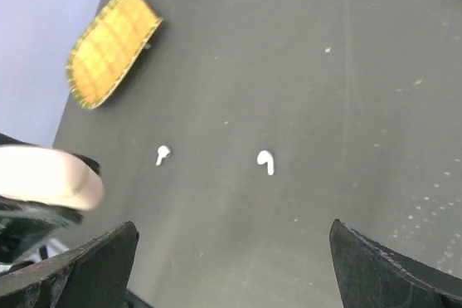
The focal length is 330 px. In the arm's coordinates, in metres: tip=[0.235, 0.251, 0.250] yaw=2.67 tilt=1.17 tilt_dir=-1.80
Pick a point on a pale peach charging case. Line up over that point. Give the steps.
Pale peach charging case: pixel (21, 173)
Spot straight below the gripper: (344, 248)
Error right in the picture ≈ -0.078 m
Error up in the picture ≈ 0.023 m
Picture right, in the arm's axes = (cos(yaw), sin(yaw)) = (cos(2.67), sin(2.67)) = (-0.891, 0.454)
Picture up, in the arm's axes = (-sin(yaw), cos(yaw)) = (-0.454, -0.891)
Move = error right × picture right + error up × picture up = -0.078 × (-0.891, 0.454) + 0.023 × (-0.454, -0.891) = (0.059, -0.056) m
New position = tip + move = (0.235, 0.251) + (0.059, -0.056) = (0.294, 0.195) m
Length of the move = √(0.059² + (-0.056)²) = 0.081 m
Lined up already (within 0.02 m)? 0.081 ≥ 0.02, so no
